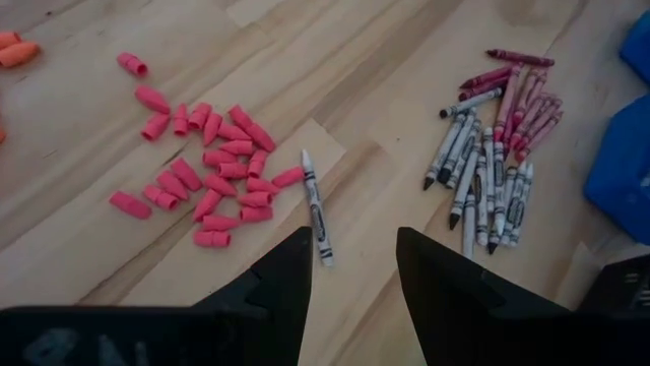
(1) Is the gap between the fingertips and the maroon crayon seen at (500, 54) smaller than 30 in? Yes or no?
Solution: yes
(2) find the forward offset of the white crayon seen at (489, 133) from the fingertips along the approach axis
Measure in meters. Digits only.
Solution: 0.221
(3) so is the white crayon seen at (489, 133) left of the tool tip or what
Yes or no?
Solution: no
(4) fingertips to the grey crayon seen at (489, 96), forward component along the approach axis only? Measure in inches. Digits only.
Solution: 9.7
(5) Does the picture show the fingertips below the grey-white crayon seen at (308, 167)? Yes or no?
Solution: yes
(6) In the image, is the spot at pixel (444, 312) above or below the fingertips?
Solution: below
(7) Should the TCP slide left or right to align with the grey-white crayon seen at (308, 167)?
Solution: left
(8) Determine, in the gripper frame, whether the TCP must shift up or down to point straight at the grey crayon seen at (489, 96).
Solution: up
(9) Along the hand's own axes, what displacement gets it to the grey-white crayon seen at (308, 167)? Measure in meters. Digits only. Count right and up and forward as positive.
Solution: [-0.026, -0.020, 0.155]
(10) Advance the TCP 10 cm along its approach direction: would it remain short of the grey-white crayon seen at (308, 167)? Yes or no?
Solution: yes
